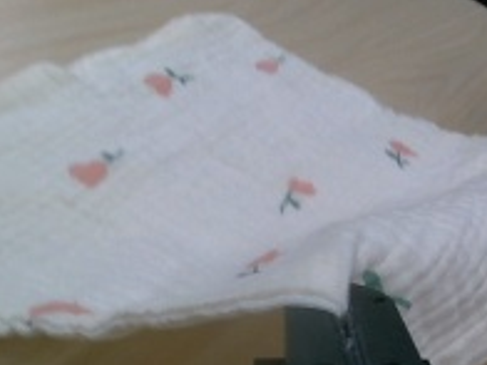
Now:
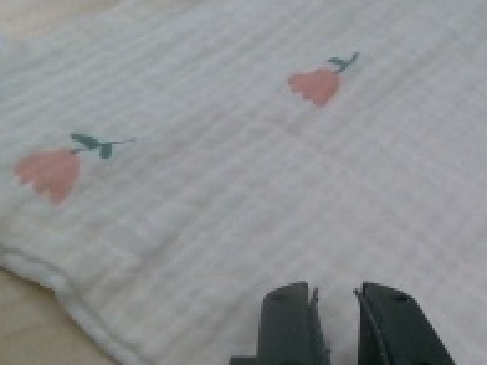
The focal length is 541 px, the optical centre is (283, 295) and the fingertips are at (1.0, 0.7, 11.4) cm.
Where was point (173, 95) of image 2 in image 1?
out of view
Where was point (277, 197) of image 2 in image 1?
[52, 249]
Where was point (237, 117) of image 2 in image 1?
[27, 195]
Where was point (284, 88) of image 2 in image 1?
[65, 174]
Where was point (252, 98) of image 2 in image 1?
[40, 181]
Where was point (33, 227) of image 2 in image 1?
out of view
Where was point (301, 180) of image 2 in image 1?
[73, 236]
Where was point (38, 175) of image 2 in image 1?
out of view
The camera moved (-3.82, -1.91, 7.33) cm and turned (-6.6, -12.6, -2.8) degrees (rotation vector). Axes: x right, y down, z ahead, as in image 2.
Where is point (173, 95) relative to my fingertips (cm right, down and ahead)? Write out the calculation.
In image 1: out of view, so can't triangulate
Estimated depth ≈ 15.3 cm
Right of the camera = (x − centre x) × depth ÷ focal length = (173 − 283) × 15.3 ÷ 541 = -3.1 cm
Down from the camera = (y − centre y) × depth ÷ focal length = (95 − 295) × 15.3 ÷ 541 = -5.7 cm
From the fingertips = (right, down, depth) − fingertips = (-3.1, -5.7, 15.3) − (1.0, 0.7, 11.4) = (-4.1, -6.4, 3.9) cm
Between the fingers? no
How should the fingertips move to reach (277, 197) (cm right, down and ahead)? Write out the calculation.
In image 1: (52, 249)
Lens distortion: small
Corrected for the turn = (52, 249) rotated by (6.6, 12.6, 2.8) degrees = (184, 182)
Parallax in x = 184 − 277 = -93 px
Pixels from centre = 184 − 283 = -99 px
Depth = (focal length × move right − pixels from centre × move ahead) ÷ parallax = (541 × (-3.82) − (-99) × 7.33) ÷ (-93) = (-2066.62 − (-725.67)) ÷ (-93) = -1340.95 ÷ (-93) = 14.4 cm
Right of the camera = (x − centre x) × depth ÷ focal length = (277 − 283) × 14.4 ÷ 541 = -0.2 cm
Down from the camera = (y − centre y) × depth ÷ focal length = (197 − 295) × 14.4 ÷ 541 = -2.6 cm
From the fingertips = (right, down, depth) − fingertips = (-0.2, -2.6, 14.4) − (1.0, 0.7, 11.4) = (-1.2, -3.3, 3.0) cm
Between the fingers? no
